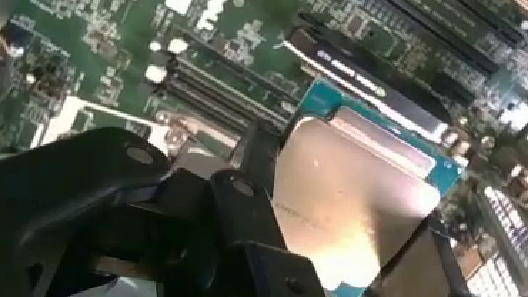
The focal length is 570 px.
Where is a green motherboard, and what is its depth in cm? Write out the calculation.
Position in the image: (123, 6)
Edge pixels: (14, 17), (520, 8)
Apparent size = √((520 − 14)² + (17 − 8)²) = 506 px
True size ≈ 27.8 cm
Distance from the camera = focal length × true size ÷ apparent size = 570 × 27.8 ÷ 506 = 31.3 cm
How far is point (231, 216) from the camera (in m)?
0.103
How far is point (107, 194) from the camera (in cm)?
9.0
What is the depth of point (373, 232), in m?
0.145
